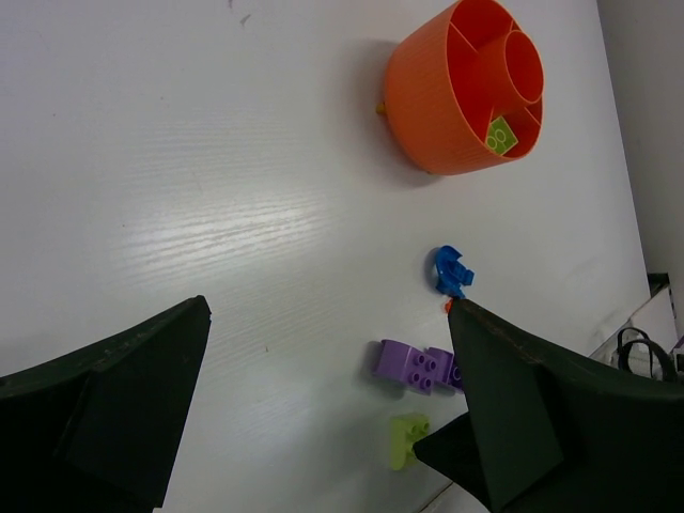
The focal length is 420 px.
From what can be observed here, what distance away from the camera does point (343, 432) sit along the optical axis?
356mm

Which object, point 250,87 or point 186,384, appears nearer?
point 186,384

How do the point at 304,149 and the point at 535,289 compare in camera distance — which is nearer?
the point at 304,149

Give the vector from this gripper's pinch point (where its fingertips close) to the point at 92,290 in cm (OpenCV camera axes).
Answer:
(-14.8, 0.2, 10.5)

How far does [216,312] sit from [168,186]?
3.69 inches

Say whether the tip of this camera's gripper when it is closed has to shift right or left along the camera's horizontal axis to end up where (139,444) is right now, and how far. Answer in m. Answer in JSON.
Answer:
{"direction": "left", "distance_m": 0.043}

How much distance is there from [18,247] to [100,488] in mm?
208

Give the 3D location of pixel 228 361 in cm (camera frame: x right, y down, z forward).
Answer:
(-8.5, 7.5, 30.1)

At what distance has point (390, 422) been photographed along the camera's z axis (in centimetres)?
38.7

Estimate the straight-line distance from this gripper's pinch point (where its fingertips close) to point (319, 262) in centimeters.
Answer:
20.6

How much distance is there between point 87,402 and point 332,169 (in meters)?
0.311

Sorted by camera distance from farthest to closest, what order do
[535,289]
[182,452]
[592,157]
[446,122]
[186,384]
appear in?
[592,157] > [535,289] > [446,122] > [182,452] > [186,384]

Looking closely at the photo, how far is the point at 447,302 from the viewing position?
44.8 cm

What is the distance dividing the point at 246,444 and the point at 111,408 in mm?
239

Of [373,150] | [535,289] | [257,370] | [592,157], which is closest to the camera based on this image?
[257,370]

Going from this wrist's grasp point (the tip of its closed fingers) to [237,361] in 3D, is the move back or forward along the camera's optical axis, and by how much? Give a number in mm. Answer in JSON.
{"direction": "forward", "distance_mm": 156}

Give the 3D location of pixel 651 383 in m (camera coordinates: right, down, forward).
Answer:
(0.055, 0.023, 0.074)

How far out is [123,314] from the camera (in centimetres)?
26.3

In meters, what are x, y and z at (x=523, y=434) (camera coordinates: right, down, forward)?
(0.039, 0.039, 0.090)

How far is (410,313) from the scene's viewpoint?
413 mm

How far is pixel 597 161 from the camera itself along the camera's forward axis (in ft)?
2.314

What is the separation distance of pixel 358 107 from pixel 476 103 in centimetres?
10.7

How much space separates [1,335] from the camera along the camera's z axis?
0.744 ft

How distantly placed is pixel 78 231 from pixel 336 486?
27.5 cm

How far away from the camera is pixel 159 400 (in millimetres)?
112

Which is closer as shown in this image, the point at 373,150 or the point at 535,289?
the point at 373,150

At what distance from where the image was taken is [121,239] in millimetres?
266
